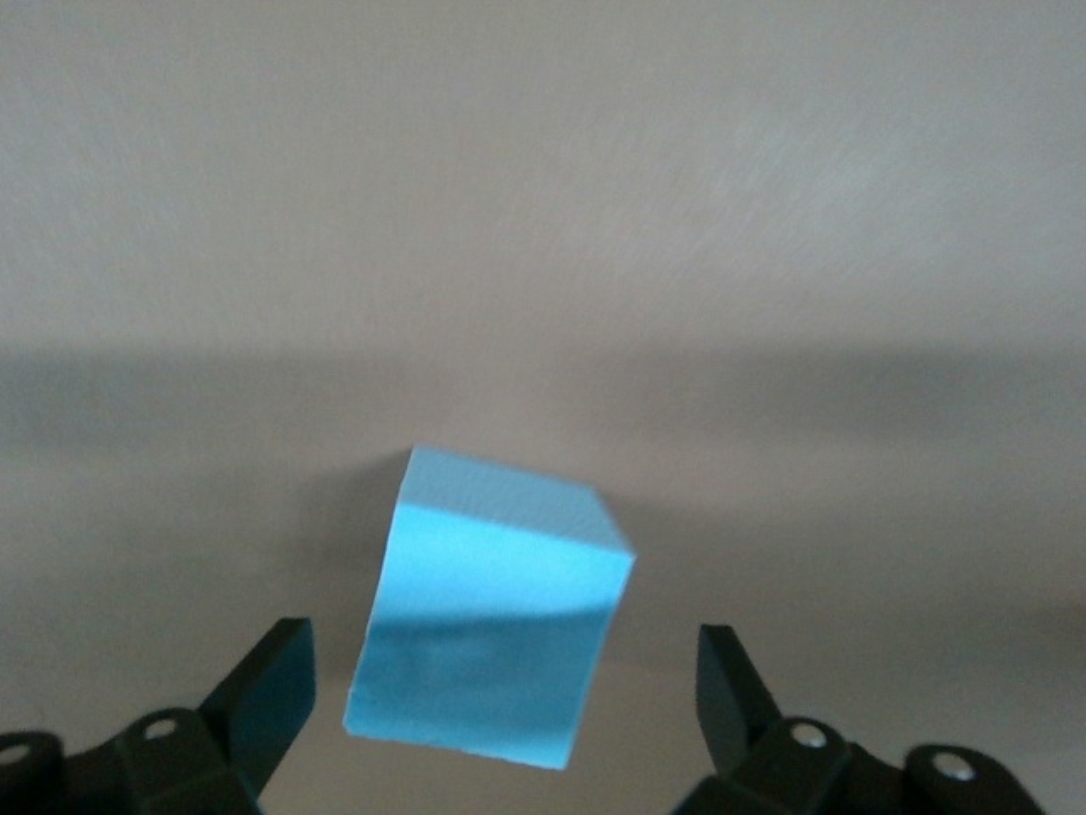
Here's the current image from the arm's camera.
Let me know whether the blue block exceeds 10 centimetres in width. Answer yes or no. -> no
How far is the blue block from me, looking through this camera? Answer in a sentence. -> The camera sees the blue block at a depth of 15.2 centimetres.
